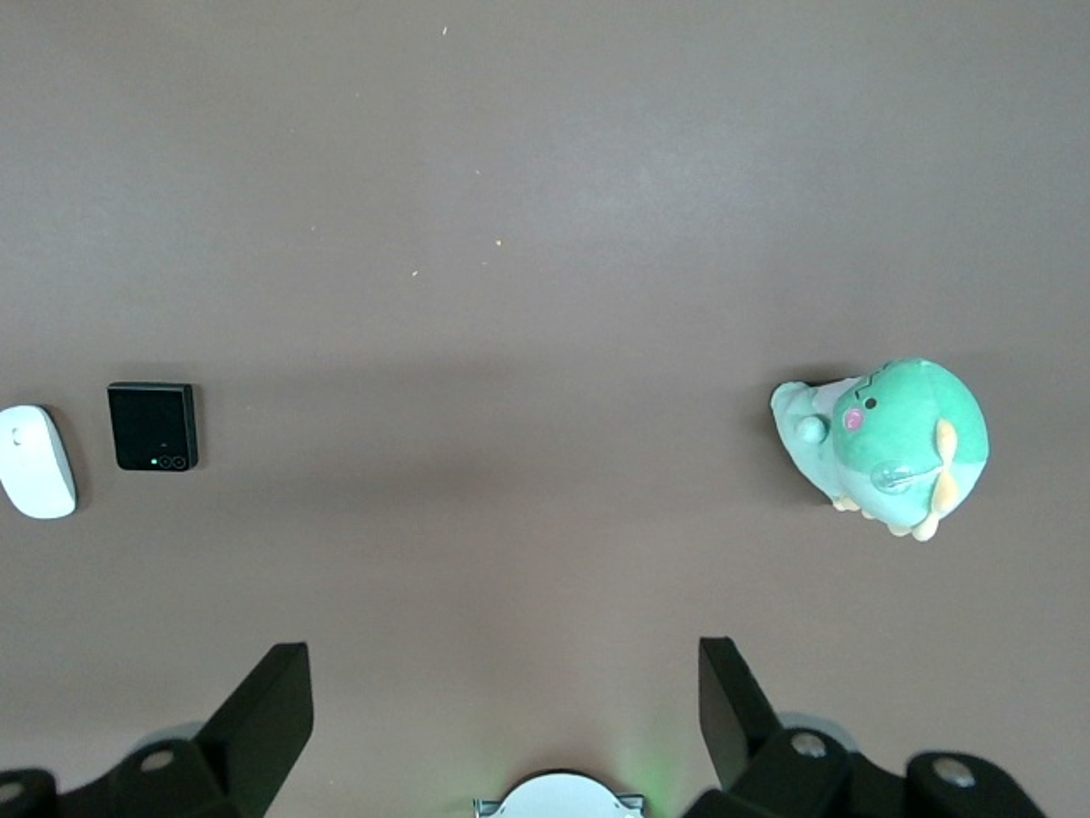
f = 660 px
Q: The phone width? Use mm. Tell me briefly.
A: The estimated width of the phone is 78 mm.
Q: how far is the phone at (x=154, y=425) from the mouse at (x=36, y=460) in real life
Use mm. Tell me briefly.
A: The mouse and the phone are 118 mm apart.
